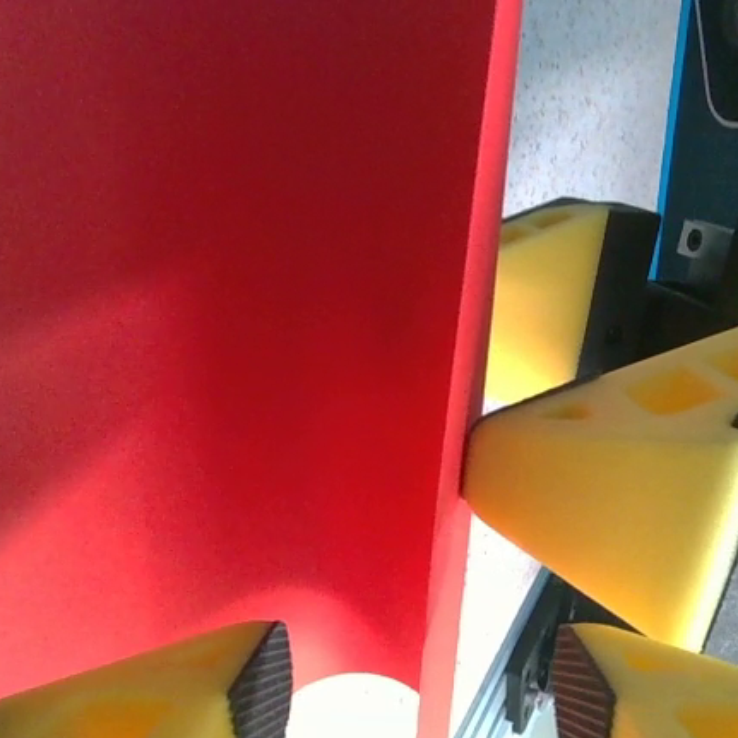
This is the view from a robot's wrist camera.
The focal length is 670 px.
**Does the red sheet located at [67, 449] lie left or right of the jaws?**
left

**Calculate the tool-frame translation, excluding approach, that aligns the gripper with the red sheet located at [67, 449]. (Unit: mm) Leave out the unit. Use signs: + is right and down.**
(-54, -22)

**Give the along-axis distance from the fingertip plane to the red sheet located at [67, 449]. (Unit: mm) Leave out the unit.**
19

